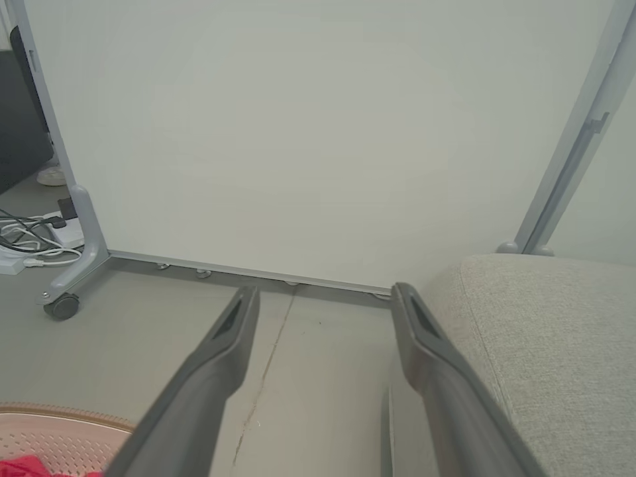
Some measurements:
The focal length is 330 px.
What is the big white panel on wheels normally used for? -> Writing on or dividing a room
Estimate how far the point at (10, 59) lies from the point at (427, 355) in the physical scene. Tell me briefly. -> Just about 187.1 cm.
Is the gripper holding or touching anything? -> No, it's open and empty
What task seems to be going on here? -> The gripper may be about to handle laundry, though nothing is being moved yet.
